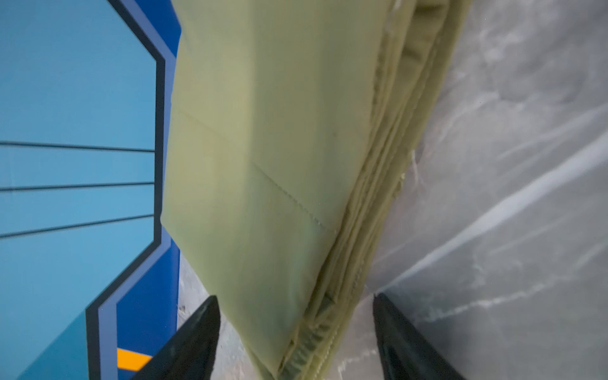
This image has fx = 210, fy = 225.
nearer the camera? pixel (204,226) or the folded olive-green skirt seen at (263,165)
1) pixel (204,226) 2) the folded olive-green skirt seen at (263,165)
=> 2)
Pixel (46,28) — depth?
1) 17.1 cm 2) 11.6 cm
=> 1)
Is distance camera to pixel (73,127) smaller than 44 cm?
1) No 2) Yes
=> 2)
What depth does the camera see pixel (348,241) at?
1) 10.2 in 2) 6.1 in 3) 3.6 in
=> 3)
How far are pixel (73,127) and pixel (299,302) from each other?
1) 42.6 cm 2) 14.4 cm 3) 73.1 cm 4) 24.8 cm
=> 4)
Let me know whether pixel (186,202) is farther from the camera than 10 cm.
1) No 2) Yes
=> 2)
